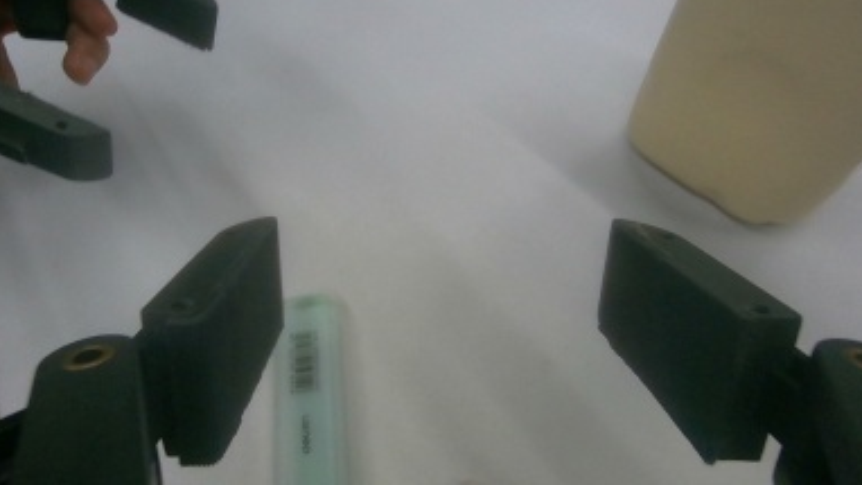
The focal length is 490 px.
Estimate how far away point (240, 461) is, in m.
0.177
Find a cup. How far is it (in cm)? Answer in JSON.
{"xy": [766, 89], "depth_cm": 16.7}
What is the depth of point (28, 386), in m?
0.197
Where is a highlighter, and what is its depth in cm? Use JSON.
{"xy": [308, 393], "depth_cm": 17.3}
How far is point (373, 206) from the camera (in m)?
0.235
